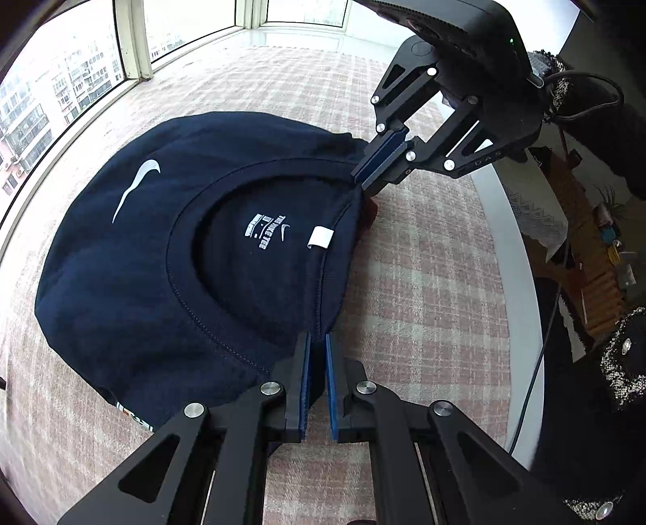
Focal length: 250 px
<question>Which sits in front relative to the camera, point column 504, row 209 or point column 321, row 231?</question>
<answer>point column 321, row 231</answer>
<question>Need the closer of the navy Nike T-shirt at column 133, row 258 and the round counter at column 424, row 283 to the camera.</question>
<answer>the navy Nike T-shirt</answer>
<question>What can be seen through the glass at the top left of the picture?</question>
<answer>City buildings</answer>
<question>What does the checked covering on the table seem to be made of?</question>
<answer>Fabric</answer>
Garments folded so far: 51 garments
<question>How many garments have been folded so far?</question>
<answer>So far, 51 garments have been folded.</answer>
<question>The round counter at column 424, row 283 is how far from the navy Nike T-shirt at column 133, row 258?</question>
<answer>about 23.0 cm</answer>
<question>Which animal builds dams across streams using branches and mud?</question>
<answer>The beaver</answer>
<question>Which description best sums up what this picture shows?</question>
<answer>Black robotic grippers are positioned around a dark garment lying on a checked cloth-covered table near windows.</answer>
